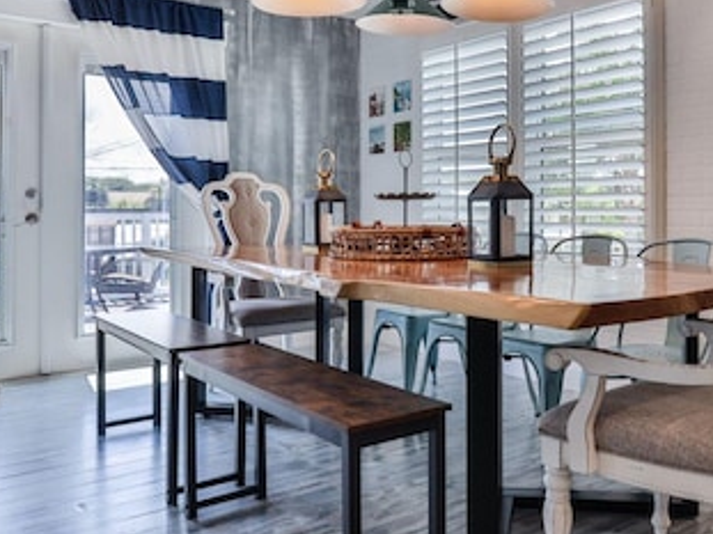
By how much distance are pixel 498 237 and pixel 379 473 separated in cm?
115

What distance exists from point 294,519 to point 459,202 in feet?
8.53

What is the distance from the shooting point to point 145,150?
4751mm

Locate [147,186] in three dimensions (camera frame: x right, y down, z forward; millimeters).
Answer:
(-1274, -520, 4802)

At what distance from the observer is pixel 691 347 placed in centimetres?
218

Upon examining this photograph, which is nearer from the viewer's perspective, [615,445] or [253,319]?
[615,445]

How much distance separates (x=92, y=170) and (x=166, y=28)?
0.97 meters

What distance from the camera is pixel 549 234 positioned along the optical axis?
13.1ft

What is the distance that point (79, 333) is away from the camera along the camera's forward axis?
4615 millimetres

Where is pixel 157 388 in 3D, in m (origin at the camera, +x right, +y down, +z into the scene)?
(-0.84, 0.51, 3.41)

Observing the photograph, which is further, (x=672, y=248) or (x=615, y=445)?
(x=672, y=248)

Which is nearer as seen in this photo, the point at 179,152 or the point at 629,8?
the point at 629,8

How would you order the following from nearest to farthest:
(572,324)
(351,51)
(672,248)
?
(572,324), (672,248), (351,51)

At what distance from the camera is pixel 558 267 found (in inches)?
82.9

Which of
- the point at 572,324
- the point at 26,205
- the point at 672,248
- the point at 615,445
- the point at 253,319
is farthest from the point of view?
the point at 26,205

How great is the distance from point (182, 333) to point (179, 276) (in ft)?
6.60

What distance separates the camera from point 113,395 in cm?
407

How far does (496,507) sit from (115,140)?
360 cm

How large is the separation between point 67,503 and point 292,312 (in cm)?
125

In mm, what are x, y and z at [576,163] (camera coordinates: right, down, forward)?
(1184, -554, 3770)

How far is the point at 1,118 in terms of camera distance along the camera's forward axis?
4363mm

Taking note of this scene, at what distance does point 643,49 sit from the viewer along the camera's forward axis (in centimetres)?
334

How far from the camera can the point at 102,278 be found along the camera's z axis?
4696 mm
